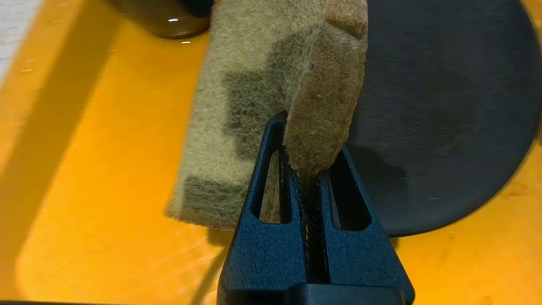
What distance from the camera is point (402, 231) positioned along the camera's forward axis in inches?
7.43

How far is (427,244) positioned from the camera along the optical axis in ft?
0.665

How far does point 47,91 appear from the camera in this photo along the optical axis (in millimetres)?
196

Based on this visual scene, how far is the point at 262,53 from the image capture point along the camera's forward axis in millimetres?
129

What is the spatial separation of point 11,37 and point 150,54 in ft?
0.308

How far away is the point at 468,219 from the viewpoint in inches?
8.07

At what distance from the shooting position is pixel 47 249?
0.649 feet

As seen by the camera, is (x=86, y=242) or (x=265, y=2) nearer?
(x=265, y=2)

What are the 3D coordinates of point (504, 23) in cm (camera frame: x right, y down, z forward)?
(14.0, -7.7, 19.7)

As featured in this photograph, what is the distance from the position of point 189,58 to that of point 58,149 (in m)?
0.099

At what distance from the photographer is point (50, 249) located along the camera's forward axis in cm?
19.8

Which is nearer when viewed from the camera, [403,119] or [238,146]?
[238,146]

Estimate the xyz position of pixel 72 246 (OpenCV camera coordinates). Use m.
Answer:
(-0.117, 0.056, 0.198)

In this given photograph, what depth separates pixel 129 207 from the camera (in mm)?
202

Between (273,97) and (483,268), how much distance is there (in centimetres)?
17.2

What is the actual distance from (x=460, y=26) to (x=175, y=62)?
178 mm

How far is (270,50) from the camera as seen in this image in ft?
0.415

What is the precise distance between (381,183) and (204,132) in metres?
0.109

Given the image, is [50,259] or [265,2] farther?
[50,259]

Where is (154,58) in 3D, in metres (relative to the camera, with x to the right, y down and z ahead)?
(-0.074, -0.060, 0.213)

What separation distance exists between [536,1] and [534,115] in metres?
0.076
